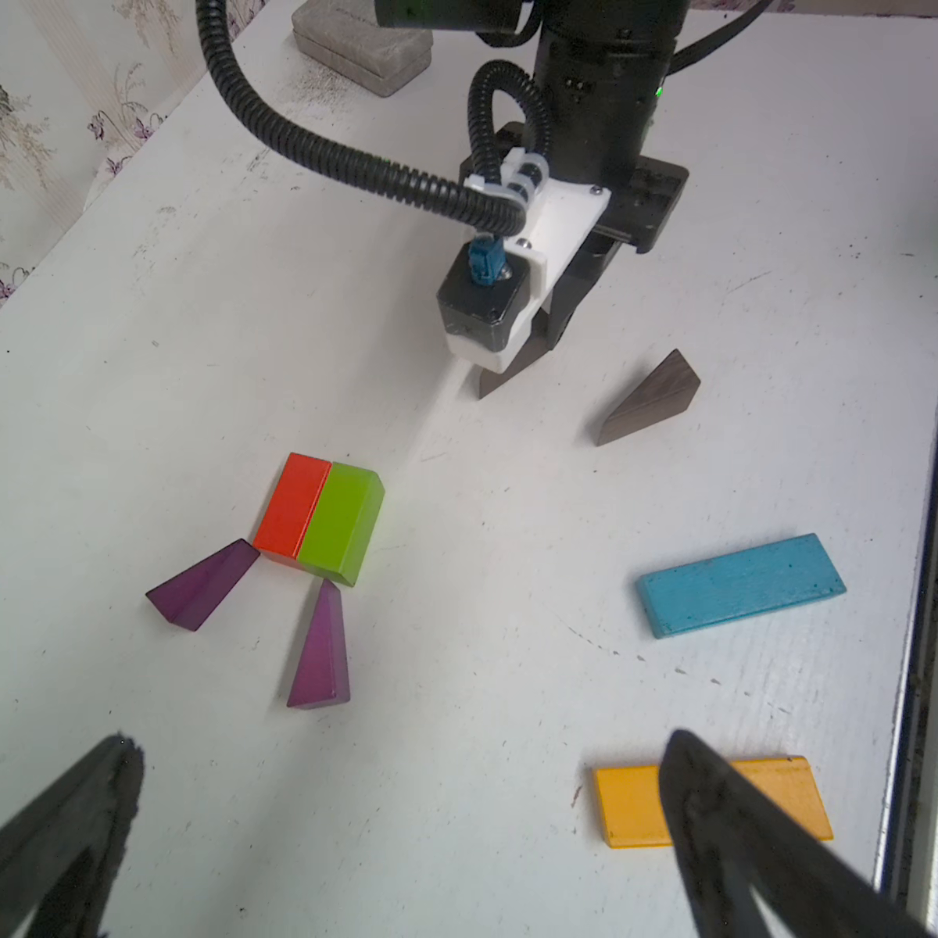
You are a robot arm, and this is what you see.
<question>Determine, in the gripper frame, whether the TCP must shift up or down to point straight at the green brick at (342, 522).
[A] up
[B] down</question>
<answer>B</answer>
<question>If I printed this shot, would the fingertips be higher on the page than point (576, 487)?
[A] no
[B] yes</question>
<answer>A</answer>
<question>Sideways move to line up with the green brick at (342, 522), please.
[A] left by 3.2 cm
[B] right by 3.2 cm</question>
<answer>A</answer>
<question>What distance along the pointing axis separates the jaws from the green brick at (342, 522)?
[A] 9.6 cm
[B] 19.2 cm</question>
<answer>B</answer>
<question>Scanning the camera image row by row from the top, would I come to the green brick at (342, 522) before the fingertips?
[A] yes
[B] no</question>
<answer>A</answer>
